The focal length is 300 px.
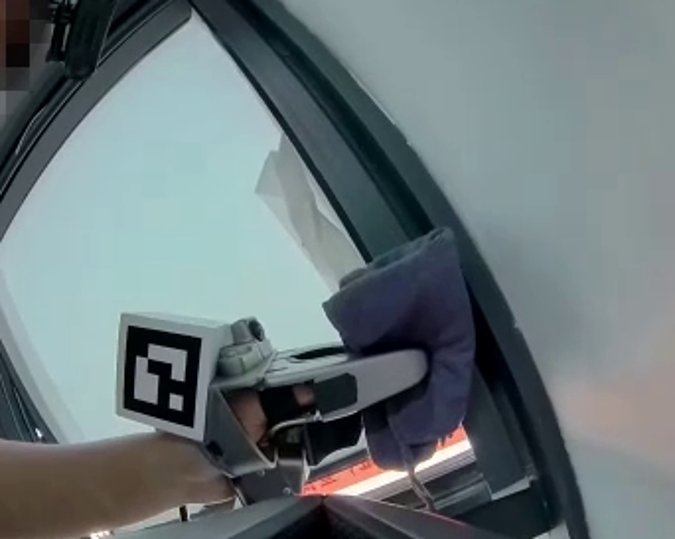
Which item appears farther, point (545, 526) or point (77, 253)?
point (77, 253)

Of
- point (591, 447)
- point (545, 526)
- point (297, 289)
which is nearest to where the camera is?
point (591, 447)

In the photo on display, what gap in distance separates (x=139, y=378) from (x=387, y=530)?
0.156 meters

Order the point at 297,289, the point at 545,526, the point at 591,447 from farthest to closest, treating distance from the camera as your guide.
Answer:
the point at 297,289 > the point at 545,526 > the point at 591,447

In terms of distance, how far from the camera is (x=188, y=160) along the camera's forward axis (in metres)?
0.446

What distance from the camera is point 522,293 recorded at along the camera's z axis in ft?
0.555

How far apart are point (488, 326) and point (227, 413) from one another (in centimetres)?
17.0

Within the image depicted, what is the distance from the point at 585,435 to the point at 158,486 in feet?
0.974

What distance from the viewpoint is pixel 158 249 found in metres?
0.445

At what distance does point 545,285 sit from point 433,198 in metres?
0.090

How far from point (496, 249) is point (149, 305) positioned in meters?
0.488

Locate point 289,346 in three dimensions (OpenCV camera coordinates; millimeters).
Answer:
(-68, 104, 400)

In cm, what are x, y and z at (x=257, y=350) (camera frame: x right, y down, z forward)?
(-5.3, 5.1, 18.7)

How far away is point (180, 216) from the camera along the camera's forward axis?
441 mm

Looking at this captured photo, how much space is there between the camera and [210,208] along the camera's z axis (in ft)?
1.420

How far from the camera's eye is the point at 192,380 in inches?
5.64

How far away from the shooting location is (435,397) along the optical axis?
0.560 ft

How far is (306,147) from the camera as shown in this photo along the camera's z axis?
0.257 metres

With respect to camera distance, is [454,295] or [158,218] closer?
[454,295]

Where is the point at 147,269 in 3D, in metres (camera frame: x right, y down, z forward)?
(-0.308, -0.014, 0.447)

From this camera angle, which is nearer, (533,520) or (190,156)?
(533,520)

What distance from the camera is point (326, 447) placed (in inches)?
7.89

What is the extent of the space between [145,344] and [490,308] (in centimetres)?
21.2
